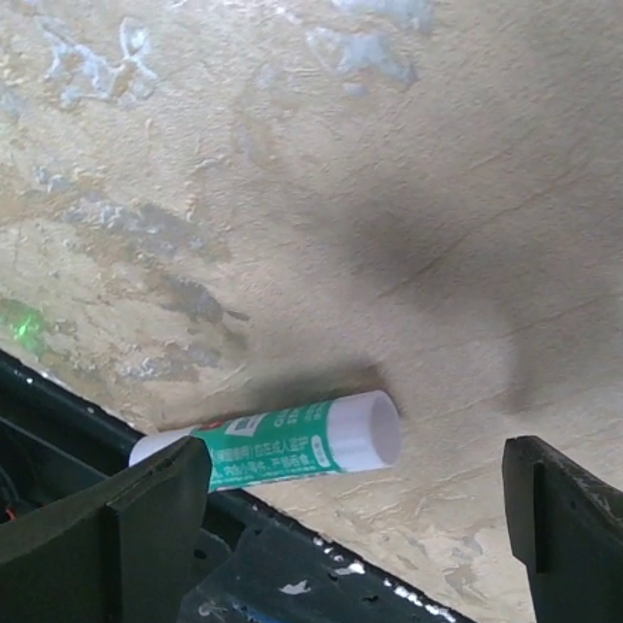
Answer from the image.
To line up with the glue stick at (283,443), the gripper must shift left.
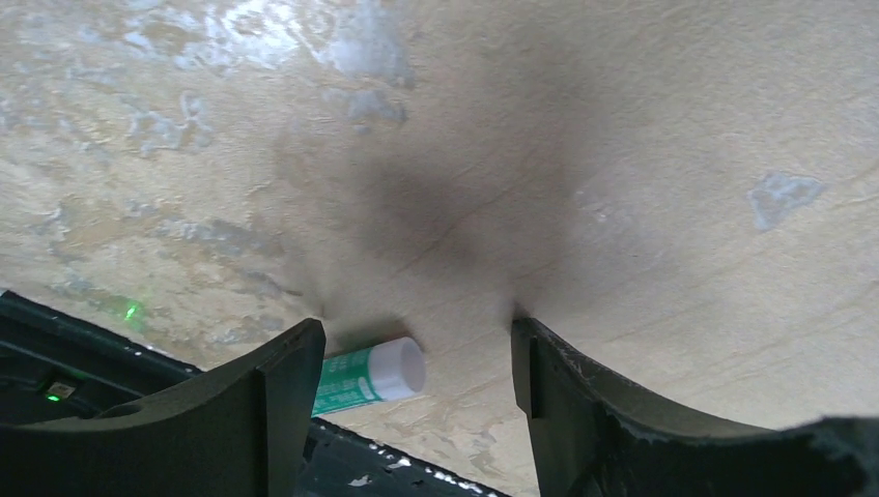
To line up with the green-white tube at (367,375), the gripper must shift left.
